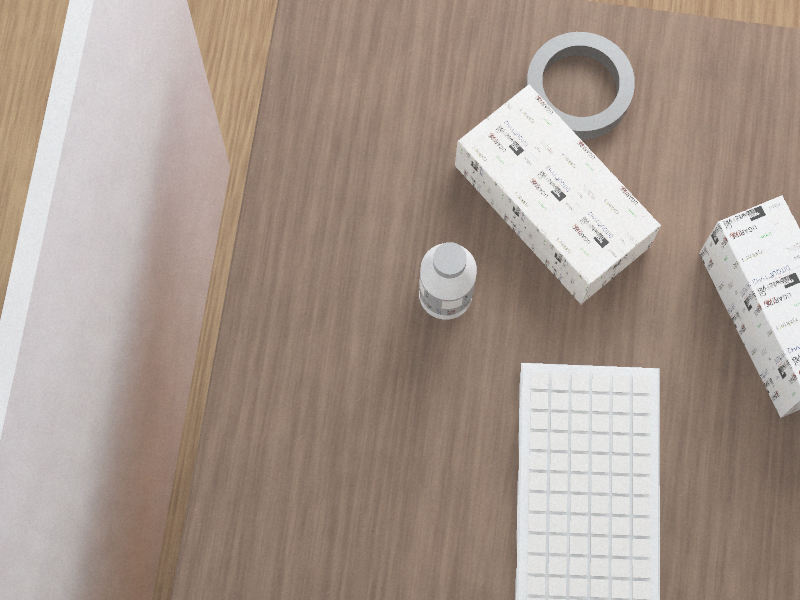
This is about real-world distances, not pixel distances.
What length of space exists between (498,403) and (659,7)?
104.0 centimetres

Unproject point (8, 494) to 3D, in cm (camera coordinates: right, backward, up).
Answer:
(-31.9, -135.3, -15.9)

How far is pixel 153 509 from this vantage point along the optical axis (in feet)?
6.849

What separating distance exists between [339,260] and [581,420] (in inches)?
10.94

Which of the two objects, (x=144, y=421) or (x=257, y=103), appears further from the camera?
(x=257, y=103)

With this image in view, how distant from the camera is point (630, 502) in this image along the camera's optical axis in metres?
1.522

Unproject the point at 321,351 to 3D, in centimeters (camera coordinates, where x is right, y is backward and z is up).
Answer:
(-7.4, -157.4, -4.9)

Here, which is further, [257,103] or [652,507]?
[257,103]

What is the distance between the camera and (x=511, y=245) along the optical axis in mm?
1604

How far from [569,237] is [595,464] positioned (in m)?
0.211

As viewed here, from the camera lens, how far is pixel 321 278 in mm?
1594

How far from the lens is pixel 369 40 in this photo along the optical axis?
1663 millimetres

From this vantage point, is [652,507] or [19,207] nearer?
[652,507]

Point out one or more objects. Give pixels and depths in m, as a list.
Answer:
- box [555, 194]: 1.548 m

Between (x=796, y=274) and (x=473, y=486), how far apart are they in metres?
0.352

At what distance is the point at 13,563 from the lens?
1.402 metres

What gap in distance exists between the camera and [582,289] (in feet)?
5.087

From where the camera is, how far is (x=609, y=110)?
1.618 meters
